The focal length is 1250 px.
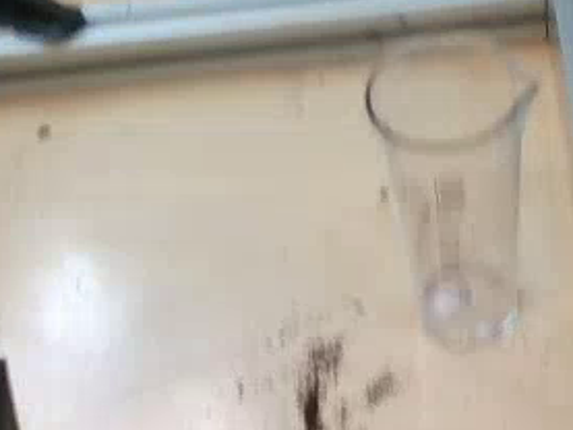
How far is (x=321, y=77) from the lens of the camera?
611 millimetres

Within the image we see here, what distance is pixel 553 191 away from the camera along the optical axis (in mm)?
535

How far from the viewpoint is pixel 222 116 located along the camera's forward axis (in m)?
0.605

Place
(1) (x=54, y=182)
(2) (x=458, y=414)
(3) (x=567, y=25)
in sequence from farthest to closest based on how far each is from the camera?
(1) (x=54, y=182)
(3) (x=567, y=25)
(2) (x=458, y=414)

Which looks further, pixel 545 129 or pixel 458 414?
pixel 545 129

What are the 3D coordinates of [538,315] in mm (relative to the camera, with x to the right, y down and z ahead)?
(99, 40, 492)

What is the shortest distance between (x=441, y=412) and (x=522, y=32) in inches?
8.51

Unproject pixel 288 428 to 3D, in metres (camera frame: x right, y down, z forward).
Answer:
(0.001, 0.080, 0.477)

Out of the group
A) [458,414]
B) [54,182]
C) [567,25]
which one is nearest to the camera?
[458,414]

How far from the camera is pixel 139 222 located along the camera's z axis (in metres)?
0.566

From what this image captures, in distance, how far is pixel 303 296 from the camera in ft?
1.707

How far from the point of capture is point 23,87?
25.33 inches

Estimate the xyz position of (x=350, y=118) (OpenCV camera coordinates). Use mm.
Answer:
(30, -45, 588)

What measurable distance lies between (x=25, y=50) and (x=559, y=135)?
0.266 metres

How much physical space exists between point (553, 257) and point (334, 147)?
121 millimetres

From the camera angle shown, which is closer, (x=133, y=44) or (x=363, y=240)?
(x=363, y=240)

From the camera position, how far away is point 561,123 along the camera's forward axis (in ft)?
1.802

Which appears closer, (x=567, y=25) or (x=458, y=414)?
(x=458, y=414)

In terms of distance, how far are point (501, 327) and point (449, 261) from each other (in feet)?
0.170

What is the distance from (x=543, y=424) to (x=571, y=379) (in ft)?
0.075

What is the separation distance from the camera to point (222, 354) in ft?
1.662

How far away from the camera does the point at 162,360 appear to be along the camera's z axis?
0.510m

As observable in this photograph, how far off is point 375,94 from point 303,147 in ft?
0.516
